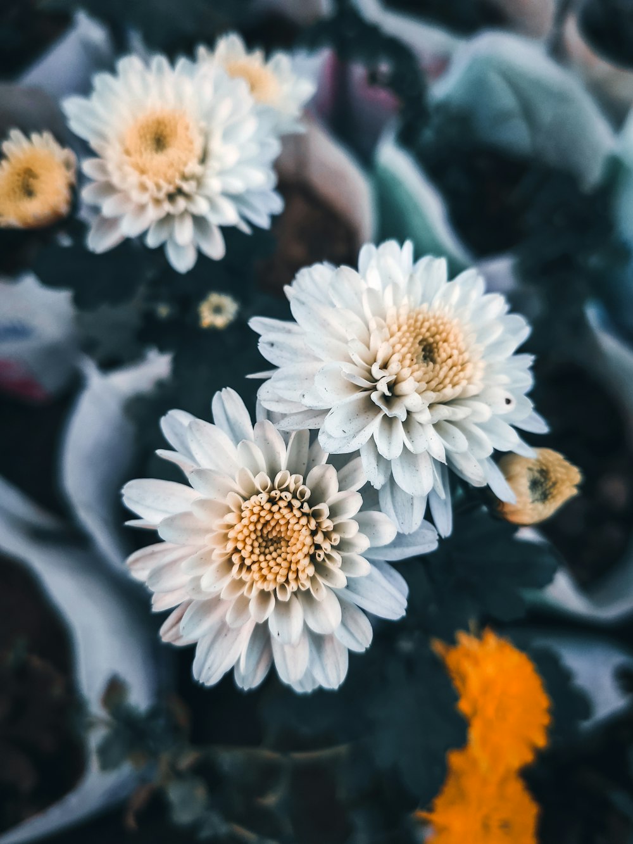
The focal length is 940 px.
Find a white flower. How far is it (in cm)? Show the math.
Location: (265, 551)
Edges: (164, 417), (354, 650)
Size in pixels = √((354 − 164)² + (650 − 417)²) = 301 px
Actual size ≈ 5.8 cm
Distance = focal length × actual size / size in pixels = 940 × 5.8 / 301 = 18.1 cm
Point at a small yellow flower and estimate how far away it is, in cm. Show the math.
Location: (498, 701)
Edges: (466, 633), (521, 767)
Size in pixels = √((521 − 466)² + (767 − 633)²) = 145 px
Actual size ≈ 3.7 cm
Distance = focal length × actual size / size in pixels = 940 × 3.7 / 145 = 24.0 cm
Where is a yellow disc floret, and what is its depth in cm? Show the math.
Location: (163, 147)
Edges: (142, 114), (184, 180)
Size in pixels = √((184 − 142)² + (180 − 114)²) = 78 px
Actual size ≈ 1.9 cm
Distance = focal length × actual size / size in pixels = 940 × 1.9 / 78 = 22.9 cm
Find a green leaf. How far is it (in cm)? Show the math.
Location: (475, 575)
Edges: (409, 606), (545, 544)
Size in pixels = √((545 − 409)² + (606 − 544)²) = 149 px
Actual size ≈ 3.5 cm
Distance = focal length × actual size / size in pixels = 940 × 3.5 / 149 = 22.1 cm
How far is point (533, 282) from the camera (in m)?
0.318
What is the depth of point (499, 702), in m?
0.238
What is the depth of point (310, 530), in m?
0.181
